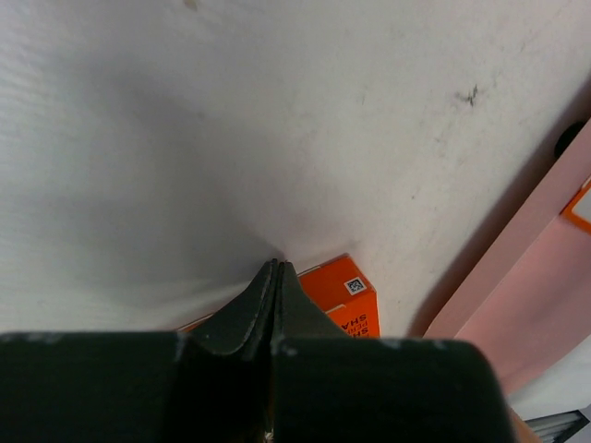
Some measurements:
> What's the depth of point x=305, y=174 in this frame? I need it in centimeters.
Roughly 13.2 cm.
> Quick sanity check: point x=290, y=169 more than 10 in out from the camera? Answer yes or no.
No.
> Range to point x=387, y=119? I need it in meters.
Roughly 0.131 m.
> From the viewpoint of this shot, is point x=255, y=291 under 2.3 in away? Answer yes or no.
No.
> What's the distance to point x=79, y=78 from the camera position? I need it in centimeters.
Roughly 9.0 cm.
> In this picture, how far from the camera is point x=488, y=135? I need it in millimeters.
Roughly 156 mm.
